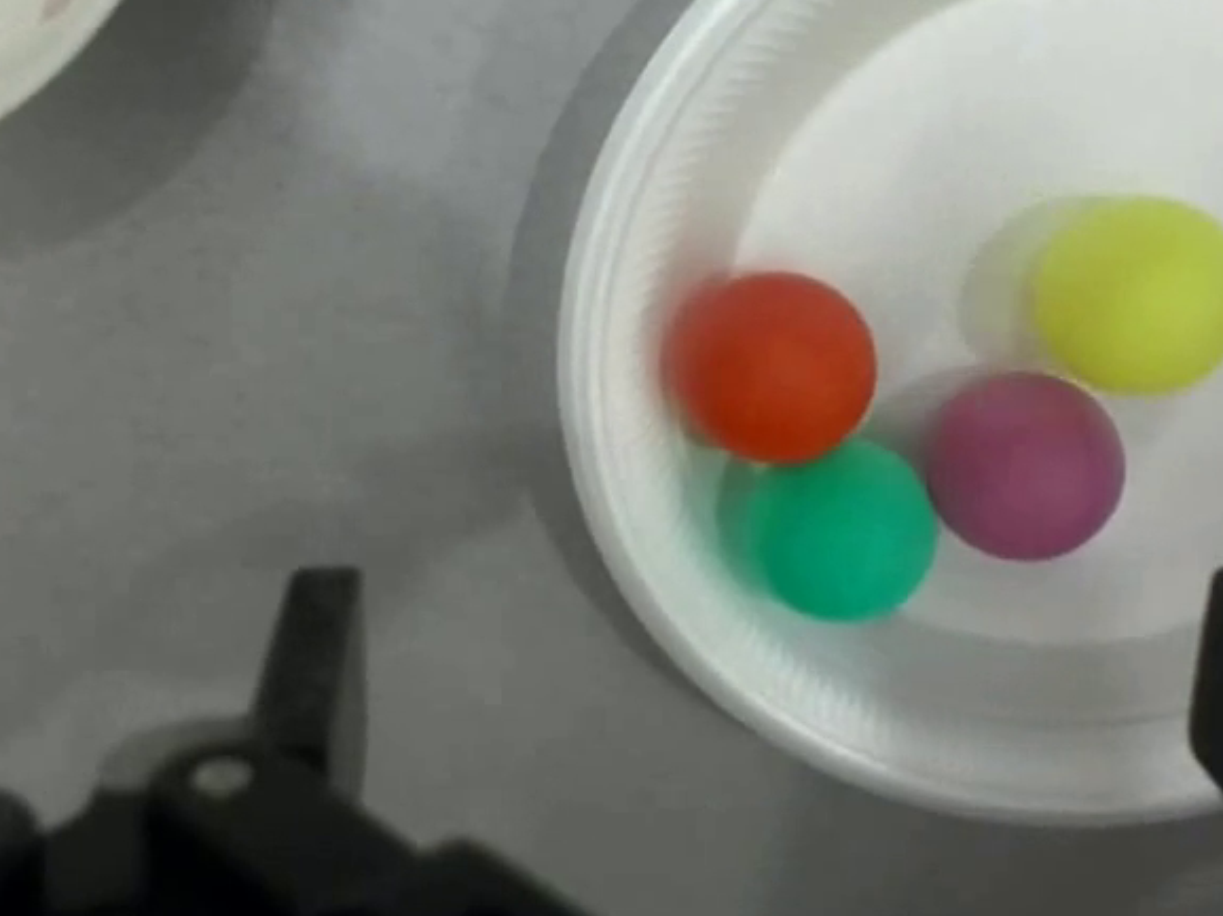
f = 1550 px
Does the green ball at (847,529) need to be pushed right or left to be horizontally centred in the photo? left
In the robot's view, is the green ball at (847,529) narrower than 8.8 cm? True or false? true
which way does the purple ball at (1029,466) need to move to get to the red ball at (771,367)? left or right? left
